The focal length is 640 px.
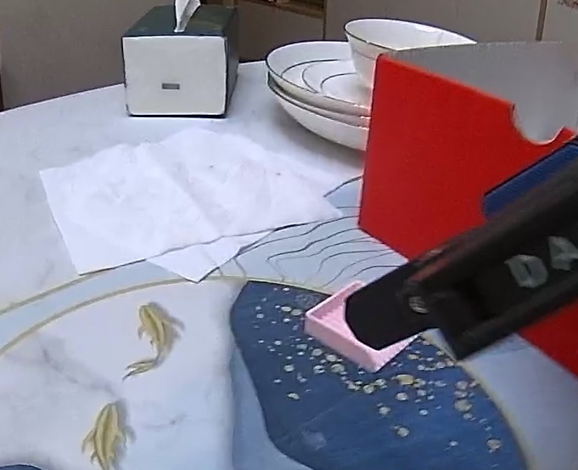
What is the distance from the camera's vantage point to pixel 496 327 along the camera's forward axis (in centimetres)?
12.1

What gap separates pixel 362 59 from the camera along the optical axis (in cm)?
46.2

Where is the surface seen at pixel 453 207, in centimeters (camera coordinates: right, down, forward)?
(8.6, -1.6, 32.6)

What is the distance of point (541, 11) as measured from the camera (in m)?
1.922

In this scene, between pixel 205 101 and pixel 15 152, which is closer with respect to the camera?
pixel 15 152

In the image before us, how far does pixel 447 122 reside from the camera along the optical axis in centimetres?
31.2

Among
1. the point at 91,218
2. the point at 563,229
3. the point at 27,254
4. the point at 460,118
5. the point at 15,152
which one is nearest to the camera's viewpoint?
the point at 563,229

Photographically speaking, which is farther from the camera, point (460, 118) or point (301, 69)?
point (301, 69)

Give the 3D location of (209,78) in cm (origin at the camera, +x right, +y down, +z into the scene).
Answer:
(-6.3, -13.1, 51.6)

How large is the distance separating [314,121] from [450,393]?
0.816 ft

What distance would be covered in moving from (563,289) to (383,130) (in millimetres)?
244

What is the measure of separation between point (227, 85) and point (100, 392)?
13.29 inches

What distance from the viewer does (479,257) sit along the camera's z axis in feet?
0.409

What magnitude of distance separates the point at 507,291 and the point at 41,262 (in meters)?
0.279

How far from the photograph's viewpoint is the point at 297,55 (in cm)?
53.8

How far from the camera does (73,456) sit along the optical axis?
22.1 cm

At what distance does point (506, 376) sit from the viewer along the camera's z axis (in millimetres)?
283

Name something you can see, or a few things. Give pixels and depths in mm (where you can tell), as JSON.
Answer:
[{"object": "container", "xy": [444, 171], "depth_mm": 324}, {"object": "tray", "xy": [342, 328]}]
